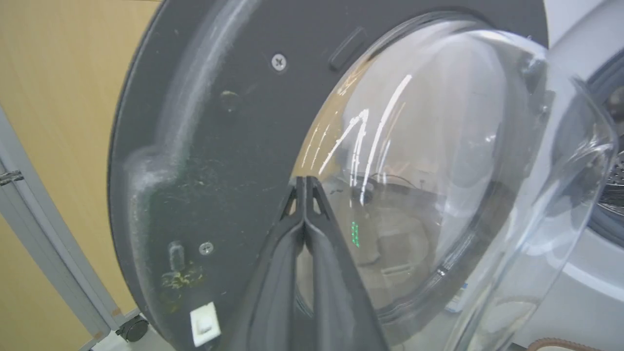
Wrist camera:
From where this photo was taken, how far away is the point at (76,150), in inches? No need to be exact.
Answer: about 13 in
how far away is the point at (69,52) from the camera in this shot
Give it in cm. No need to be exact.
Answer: about 31 cm
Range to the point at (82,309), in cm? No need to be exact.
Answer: about 39 cm
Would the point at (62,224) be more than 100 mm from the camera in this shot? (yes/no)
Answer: yes
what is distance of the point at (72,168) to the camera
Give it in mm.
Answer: about 330 mm
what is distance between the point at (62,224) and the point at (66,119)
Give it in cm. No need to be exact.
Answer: about 16 cm
